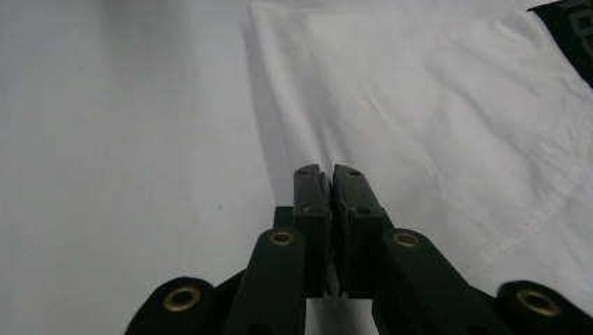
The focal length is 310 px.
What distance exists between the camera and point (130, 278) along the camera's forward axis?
4.61 inches

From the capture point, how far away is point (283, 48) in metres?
0.17

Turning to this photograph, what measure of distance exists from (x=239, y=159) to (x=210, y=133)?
21 mm

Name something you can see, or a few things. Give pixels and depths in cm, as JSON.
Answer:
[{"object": "underwear", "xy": [435, 105], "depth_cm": 15.4}]

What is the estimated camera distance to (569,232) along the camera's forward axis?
0.12 m

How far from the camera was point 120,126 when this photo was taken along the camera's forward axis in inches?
5.87

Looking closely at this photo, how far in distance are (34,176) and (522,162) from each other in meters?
0.22

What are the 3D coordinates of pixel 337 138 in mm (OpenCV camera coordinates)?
(18, -12, 132)

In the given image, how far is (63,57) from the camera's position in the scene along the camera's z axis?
16.9 cm

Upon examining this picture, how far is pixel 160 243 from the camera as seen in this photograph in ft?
0.41

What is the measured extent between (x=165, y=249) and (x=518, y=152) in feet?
0.54

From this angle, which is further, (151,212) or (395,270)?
(151,212)

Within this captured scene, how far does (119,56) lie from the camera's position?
6.73 inches

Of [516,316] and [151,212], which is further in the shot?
[151,212]

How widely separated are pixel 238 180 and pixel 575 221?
143 millimetres

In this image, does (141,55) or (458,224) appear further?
(141,55)

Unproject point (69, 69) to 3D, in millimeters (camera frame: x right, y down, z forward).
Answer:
(-124, -54, 165)

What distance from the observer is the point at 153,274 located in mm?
118
